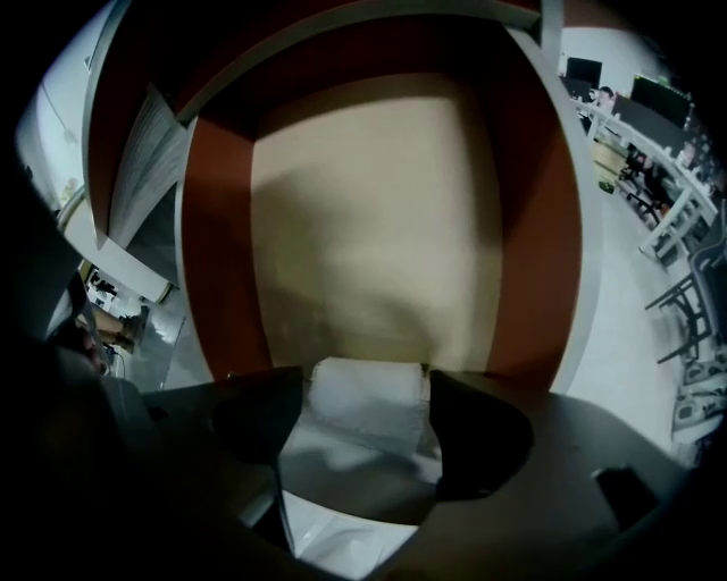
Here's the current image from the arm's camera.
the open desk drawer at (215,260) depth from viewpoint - 0.09 m
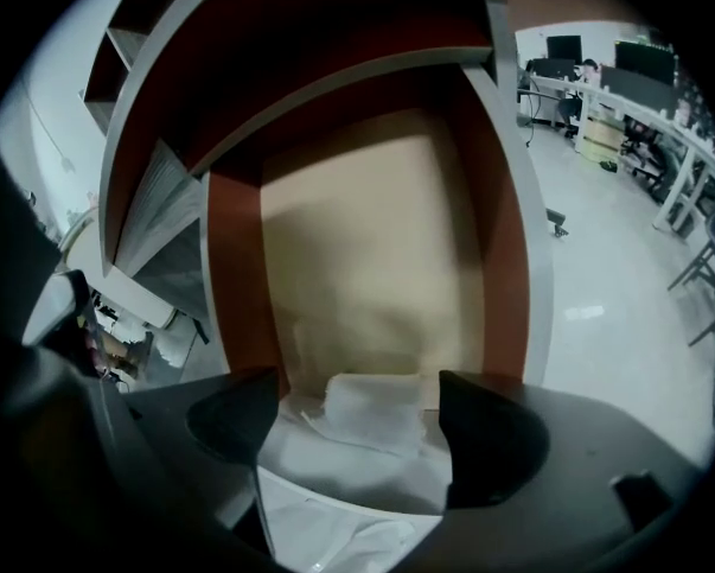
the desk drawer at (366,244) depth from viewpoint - 0.13 m
